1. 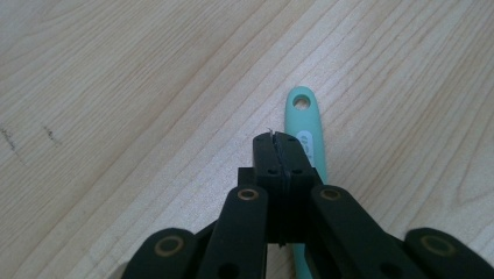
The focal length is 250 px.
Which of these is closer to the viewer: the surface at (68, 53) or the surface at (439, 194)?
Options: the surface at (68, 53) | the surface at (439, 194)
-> the surface at (439, 194)
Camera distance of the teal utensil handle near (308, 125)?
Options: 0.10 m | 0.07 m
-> 0.10 m
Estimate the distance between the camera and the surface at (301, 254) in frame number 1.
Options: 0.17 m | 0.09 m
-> 0.09 m
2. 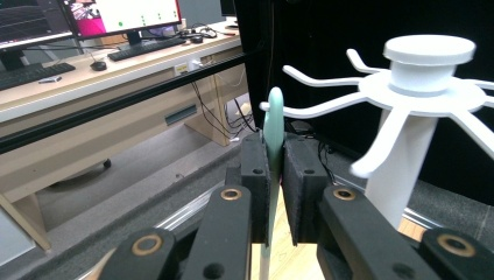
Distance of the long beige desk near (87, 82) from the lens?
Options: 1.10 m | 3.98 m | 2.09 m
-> 1.10 m
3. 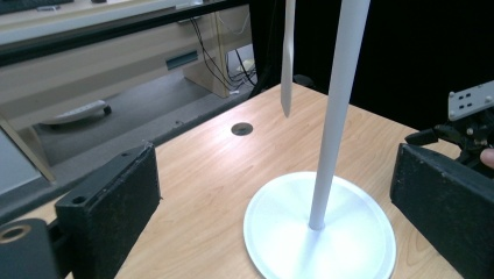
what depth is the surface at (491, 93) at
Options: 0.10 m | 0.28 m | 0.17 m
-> 0.28 m
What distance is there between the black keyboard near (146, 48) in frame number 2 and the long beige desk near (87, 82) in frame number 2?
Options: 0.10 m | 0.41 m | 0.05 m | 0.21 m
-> 0.41 m
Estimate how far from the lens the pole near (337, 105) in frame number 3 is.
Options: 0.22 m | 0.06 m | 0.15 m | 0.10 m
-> 0.22 m
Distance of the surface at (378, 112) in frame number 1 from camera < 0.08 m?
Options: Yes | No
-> No
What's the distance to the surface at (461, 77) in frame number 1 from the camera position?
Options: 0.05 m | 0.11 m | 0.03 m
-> 0.11 m
